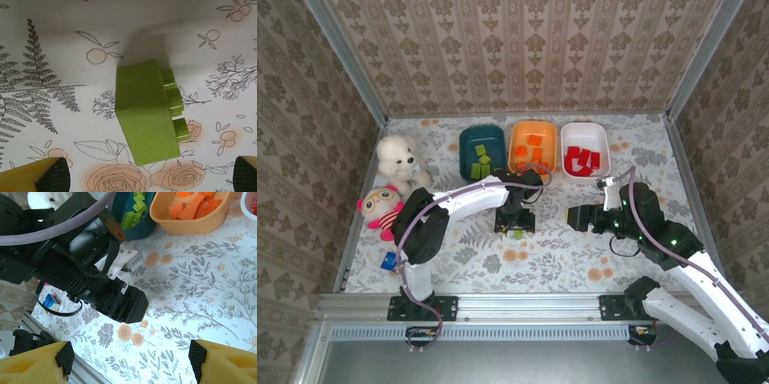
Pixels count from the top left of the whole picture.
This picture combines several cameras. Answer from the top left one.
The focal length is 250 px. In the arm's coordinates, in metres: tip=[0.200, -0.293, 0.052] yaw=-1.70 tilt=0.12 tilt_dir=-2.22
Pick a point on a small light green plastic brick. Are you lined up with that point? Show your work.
Small light green plastic brick: pixel (145, 112)
Where the gripper would land: (149, 154)
Offset right in the picture ≈ -0.001 m
Offset up in the picture ≈ 0.022 m
Picture right, in the arm's axes = (cos(yaw), sin(yaw)) = (cos(-1.70), sin(-1.70)) = (-0.129, -0.992)
Picture up, in the arm's axes = (-sin(yaw), cos(yaw)) = (0.992, -0.129)
Move = offset right × picture right + offset up × picture up = -0.001 × (-0.129, -0.992) + 0.022 × (0.992, -0.129) = (0.022, -0.002) m
Goal = tip + move = (0.200, -0.293) + (0.022, -0.002) = (0.222, -0.295) m
Distance to move = √(0.022² + (-0.002)²) = 0.022 m
Lined up (within 0.02 m)? 0.022 ≥ 0.02, so no
